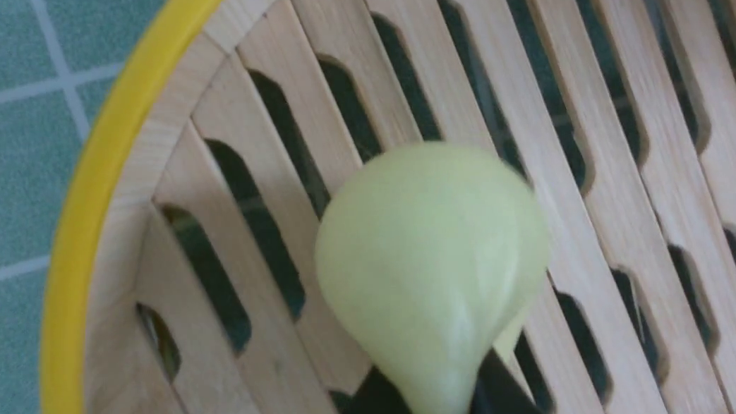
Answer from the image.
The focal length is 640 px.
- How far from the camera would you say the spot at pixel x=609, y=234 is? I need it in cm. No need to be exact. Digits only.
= 14
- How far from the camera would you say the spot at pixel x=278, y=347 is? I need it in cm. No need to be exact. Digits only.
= 14
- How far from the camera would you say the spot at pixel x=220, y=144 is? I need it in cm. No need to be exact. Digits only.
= 14
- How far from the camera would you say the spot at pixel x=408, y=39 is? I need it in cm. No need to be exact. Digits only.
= 14
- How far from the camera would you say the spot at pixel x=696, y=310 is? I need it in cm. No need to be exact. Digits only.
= 15
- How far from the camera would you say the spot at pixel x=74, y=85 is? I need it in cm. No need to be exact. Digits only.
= 16
